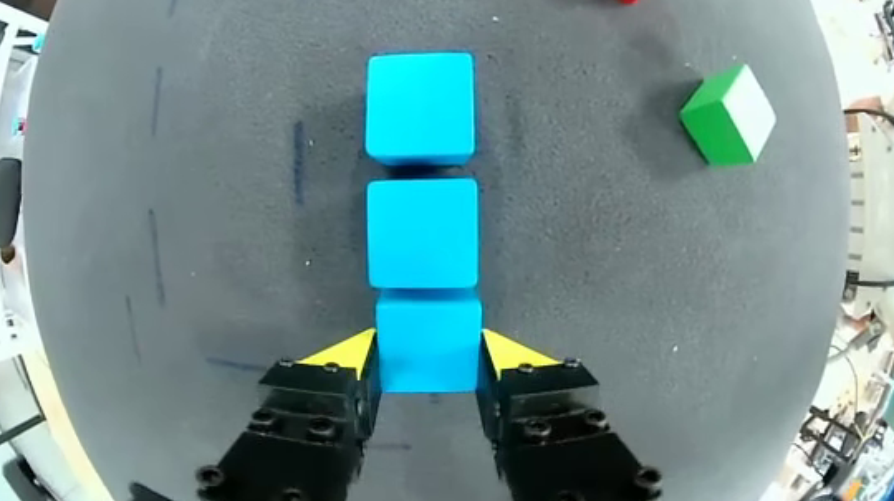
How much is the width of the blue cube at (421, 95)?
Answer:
3.0 centimeters
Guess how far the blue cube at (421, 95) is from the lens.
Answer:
9.3 centimeters
